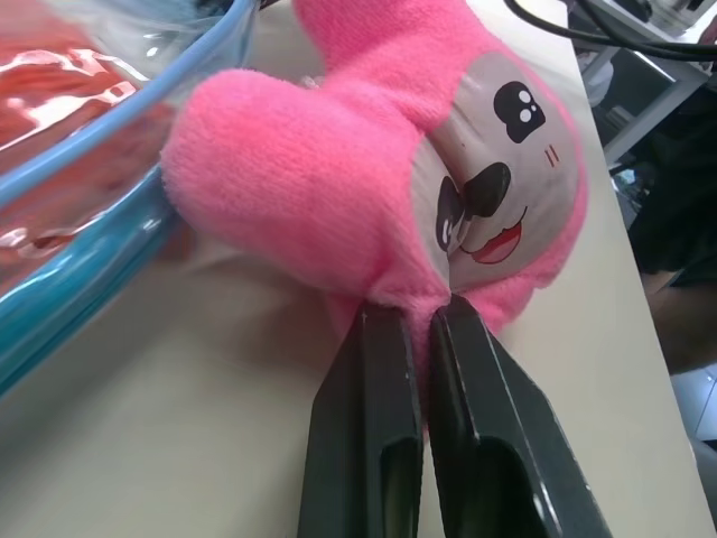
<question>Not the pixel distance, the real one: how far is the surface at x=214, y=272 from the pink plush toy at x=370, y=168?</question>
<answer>My estimate is 5.4cm.</answer>
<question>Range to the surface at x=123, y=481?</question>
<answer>Roughly 8.1cm.</answer>
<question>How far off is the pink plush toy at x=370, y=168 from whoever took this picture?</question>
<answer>7.6cm from the camera.</answer>
